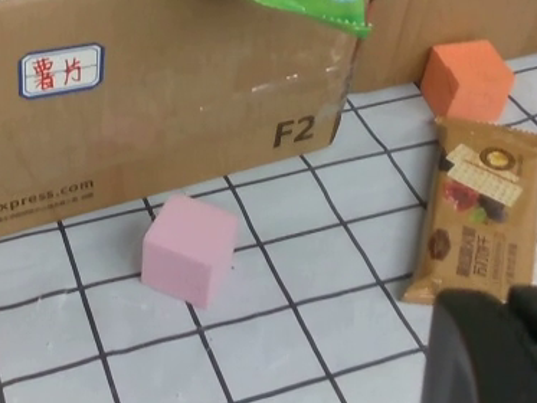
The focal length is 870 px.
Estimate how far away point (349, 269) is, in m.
0.450
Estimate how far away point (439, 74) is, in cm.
52.8
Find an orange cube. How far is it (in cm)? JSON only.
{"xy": [468, 81], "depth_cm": 50.7}
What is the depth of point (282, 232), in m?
0.466
